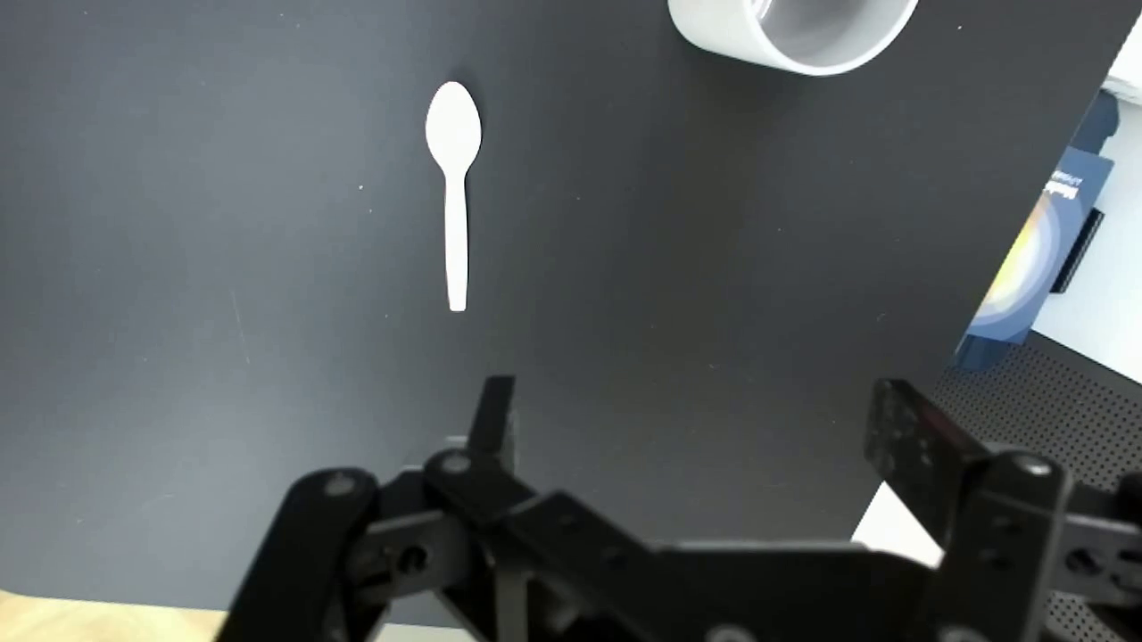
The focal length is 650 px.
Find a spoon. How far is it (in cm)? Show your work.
Position in the image: (454, 135)
Edge pixels: (453, 81), (453, 311)
Size in the image = 311 − 81 = 230 px
True size ≈ 14.7 cm
Depth = focal length × true size ÷ size in the image = 650 × 14.7 ÷ 230 = 41.5 cm
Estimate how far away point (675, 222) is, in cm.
44.8
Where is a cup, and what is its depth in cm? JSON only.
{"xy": [724, 31], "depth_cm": 30.8}
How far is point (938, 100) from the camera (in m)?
0.447
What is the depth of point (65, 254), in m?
0.385
